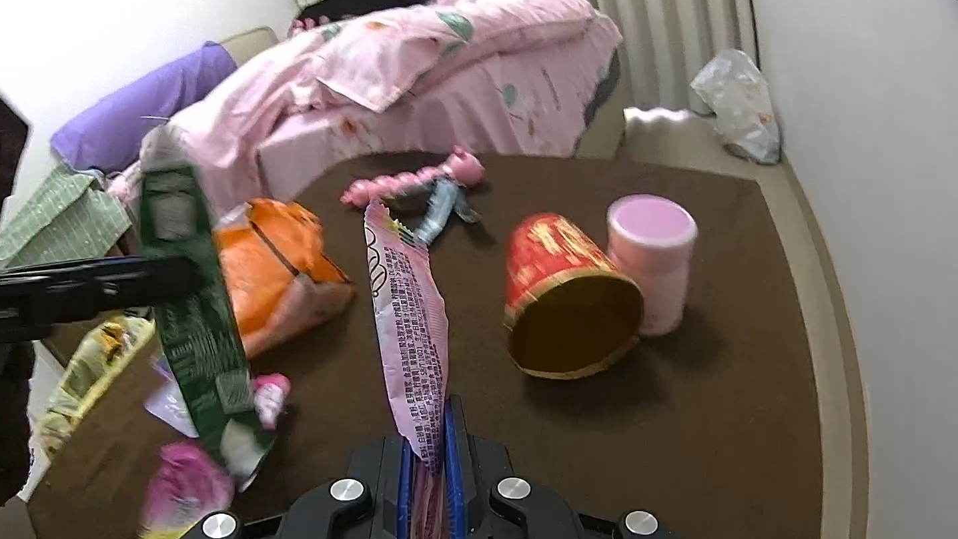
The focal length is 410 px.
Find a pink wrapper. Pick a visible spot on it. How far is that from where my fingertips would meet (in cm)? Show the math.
Where the fingertips would meet: at (428, 421), depth: about 12.9 cm
Pink wrapper: at (407, 302), depth: about 11.3 cm
Forward = object depth - fingertip depth = 11.3 - 12.9 = -1.6 cm
Right of the fingertips: about -0.6 cm
Down from the fingertips: about -3.8 cm
Straight-line distance = sqrt(forward^2 + right^2 + down^2) = sqrt((-1.6)^2 + (-0.6)^2 + (-3.8)^2) = 4.2 cm
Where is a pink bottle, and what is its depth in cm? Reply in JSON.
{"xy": [652, 233], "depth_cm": 18.8}
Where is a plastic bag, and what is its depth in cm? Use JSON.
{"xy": [730, 83], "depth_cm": 107.2}
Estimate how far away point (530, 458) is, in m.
0.186
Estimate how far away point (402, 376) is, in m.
0.105
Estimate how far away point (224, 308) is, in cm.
16.6
